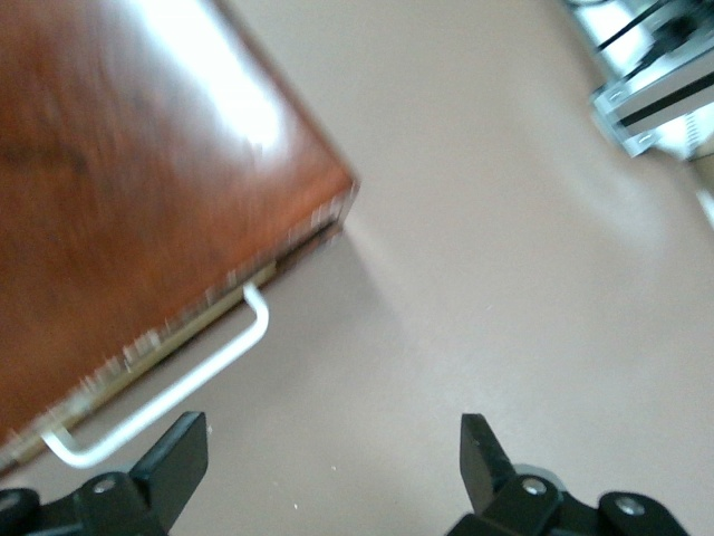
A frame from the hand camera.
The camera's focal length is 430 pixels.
[request] Pick the nearer of the point at x=315, y=175 and the handle at x=176, y=392. Write 'None' for anything that's not in the picture.
[reply] The closer one is the point at x=315, y=175.
[request] Is the gap between the camera and the point at x=480, y=333 smaller than 30 centimetres?
[reply] no
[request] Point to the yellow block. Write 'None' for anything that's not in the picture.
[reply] None
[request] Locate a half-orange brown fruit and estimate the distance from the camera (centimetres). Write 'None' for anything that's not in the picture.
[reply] None
